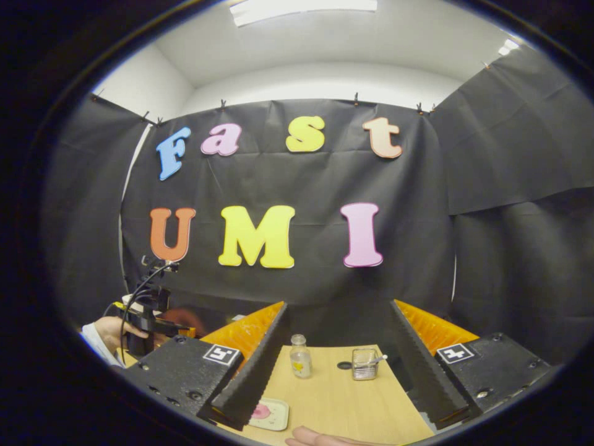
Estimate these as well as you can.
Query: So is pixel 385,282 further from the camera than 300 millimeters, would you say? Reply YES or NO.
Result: YES
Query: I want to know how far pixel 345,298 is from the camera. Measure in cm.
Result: 74.8 centimeters
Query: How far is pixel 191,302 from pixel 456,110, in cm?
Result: 166.8 centimeters
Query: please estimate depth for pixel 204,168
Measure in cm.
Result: 93.0 centimeters
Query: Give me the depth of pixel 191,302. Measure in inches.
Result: 31.6 inches
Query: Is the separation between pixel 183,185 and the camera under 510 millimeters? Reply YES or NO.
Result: NO
